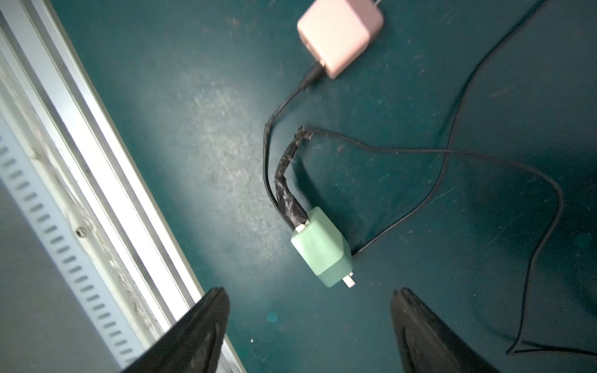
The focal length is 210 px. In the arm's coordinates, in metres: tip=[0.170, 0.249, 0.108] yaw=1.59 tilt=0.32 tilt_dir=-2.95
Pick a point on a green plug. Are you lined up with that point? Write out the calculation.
Green plug: at (322, 246)
Going straight down, the gripper lands at: (311, 241)
Error right in the image ≈ 0.008 m
Error up in the image ≈ -0.004 m
Image right, in the arm's axes = (cos(yaw), sin(yaw)) = (cos(1.59), sin(1.59)) = (-0.019, 1.000)
Image up, in the arm's axes = (-sin(yaw), cos(yaw)) = (-1.000, -0.019)
Move = error right × image right + error up × image up = 0.008 × (-0.019, 1.000) + (-0.004) × (-1.000, -0.019) = (0.004, 0.008) m
New position = tip + move = (0.170, 0.249) + (0.004, 0.008) = (0.174, 0.257) m
Length of the move = √(0.004² + 0.008²) = 0.009 m
Lined up (within 0.02 m)? 0.009 < 0.02, so yes
